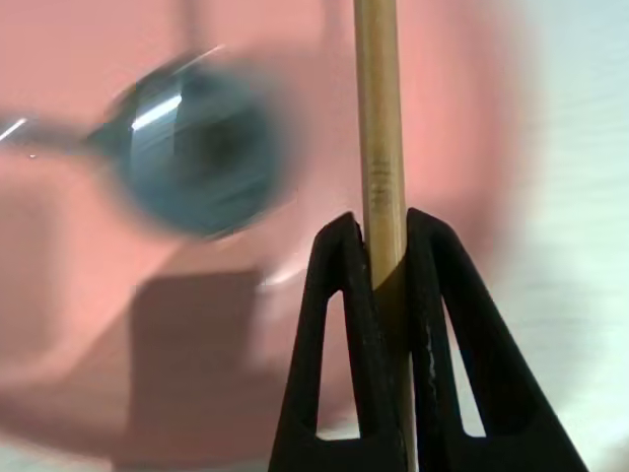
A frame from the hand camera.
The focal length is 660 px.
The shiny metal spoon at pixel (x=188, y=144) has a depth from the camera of 188 mm.
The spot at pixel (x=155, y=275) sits 181 mm from the camera.
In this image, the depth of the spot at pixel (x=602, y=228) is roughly 216 mm.
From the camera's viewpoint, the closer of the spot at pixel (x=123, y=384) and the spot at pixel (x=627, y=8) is the spot at pixel (x=123, y=384).
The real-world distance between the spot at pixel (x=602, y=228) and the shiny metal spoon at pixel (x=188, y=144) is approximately 135 mm.
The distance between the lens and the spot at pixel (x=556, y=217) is 212 mm.
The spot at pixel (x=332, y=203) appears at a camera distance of 195 mm.
